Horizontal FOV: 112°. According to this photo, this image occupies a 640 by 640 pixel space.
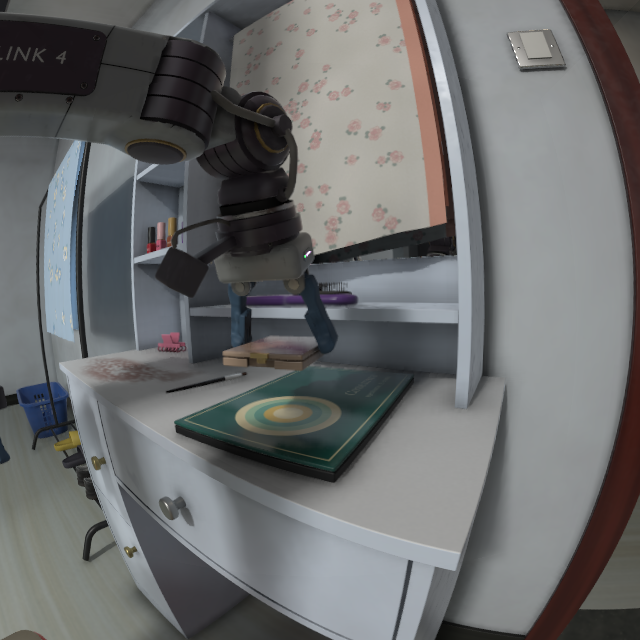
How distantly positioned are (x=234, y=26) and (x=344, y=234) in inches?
28.13

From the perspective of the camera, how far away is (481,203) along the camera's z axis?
43.8 centimetres

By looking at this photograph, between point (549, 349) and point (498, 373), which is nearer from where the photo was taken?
point (549, 349)

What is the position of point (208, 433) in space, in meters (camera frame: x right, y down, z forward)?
(-0.099, 0.101, 0.267)

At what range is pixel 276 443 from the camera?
250 millimetres

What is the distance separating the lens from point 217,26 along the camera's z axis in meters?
0.56

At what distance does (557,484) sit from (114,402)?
2.259ft

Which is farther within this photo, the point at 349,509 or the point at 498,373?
the point at 498,373

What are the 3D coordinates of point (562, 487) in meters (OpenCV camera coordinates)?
(0.403, 0.278, 0.387)

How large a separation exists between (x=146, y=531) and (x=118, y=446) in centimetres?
24.9

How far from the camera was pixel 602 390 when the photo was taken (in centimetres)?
35.3

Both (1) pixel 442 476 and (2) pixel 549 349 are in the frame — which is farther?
(2) pixel 549 349

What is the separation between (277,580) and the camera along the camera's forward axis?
0.23m

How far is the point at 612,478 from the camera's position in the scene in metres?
0.32

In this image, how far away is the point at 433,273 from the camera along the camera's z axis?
474 mm

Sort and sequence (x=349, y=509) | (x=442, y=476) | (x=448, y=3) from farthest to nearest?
(x=448, y=3) → (x=442, y=476) → (x=349, y=509)

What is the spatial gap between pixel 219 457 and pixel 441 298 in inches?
14.90

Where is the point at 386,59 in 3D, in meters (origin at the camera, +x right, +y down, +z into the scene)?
(0.106, -0.415, 0.398)

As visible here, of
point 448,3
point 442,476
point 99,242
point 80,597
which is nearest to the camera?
point 442,476

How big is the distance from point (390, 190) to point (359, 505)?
1.288ft

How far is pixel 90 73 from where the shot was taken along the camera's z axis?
3.92 inches

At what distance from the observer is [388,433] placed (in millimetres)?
289

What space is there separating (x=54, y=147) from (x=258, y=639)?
395.3 cm
